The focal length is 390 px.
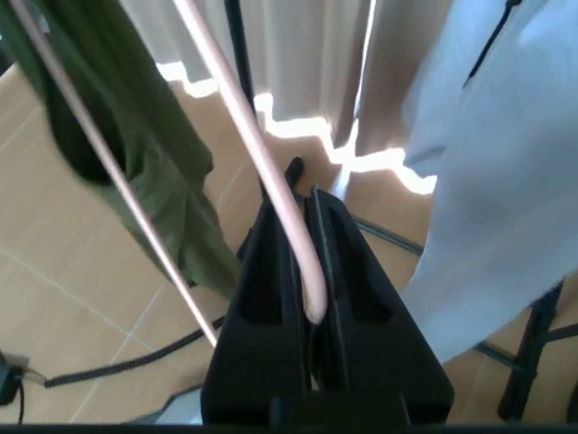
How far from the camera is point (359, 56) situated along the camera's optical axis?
91.2cm

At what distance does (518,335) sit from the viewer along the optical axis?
0.941 meters

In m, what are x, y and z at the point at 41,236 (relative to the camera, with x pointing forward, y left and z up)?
(1.148, 0.753, -0.060)

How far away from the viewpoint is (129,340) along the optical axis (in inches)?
40.08

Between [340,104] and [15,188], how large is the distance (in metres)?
1.059

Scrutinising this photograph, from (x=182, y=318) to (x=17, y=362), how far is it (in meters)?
0.463

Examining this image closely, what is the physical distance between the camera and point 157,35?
1.146 meters

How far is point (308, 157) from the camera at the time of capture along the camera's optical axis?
115.9 centimetres

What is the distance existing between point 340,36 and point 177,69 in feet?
2.031

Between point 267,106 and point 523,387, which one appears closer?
point 523,387

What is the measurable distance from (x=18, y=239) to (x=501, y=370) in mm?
1369

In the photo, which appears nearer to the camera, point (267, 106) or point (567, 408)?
point (567, 408)

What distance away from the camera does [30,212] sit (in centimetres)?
118.2

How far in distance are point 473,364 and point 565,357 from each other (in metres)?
0.202

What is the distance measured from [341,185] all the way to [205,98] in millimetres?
540

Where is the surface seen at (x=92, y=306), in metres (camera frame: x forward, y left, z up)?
(1.059, 0.549, -0.250)

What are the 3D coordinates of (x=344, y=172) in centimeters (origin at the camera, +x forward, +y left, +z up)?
(113.4, -15.9, 12.6)

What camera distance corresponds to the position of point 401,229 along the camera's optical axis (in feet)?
3.505

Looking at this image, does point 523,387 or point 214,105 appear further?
point 214,105

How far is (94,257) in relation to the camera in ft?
3.652

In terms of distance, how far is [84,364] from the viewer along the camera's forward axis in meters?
1.000
